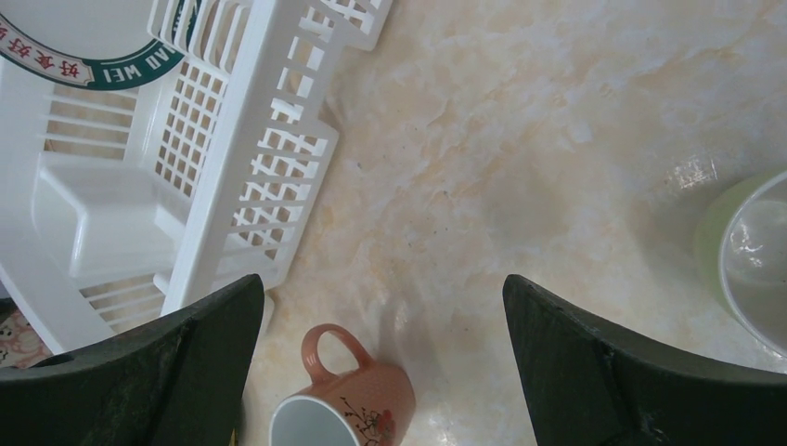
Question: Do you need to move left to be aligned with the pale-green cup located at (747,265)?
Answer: No.

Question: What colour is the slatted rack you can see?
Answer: The slatted rack is white.

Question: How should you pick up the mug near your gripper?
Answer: Grip it gently by its handle or around its body, keeping it upright in case there is something inside.

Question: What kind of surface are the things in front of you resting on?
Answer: A beige, marble-patterned surface

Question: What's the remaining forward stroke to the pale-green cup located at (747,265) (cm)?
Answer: 4.8 cm.

